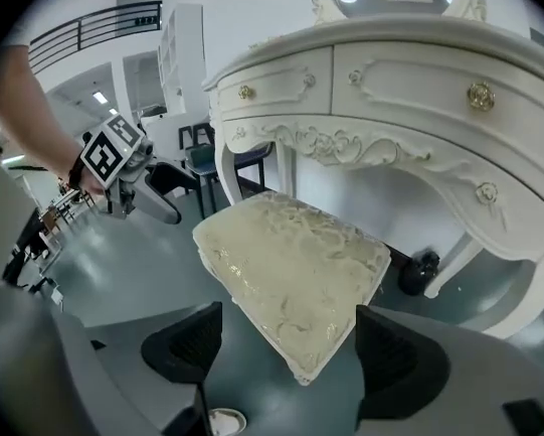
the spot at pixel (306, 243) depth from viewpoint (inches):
9.5
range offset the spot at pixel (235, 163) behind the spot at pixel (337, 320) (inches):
22.3
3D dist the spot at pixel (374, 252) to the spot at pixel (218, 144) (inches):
23.7
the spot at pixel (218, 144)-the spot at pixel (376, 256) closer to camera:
spot at pixel (376, 256)
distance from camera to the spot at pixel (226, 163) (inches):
23.0
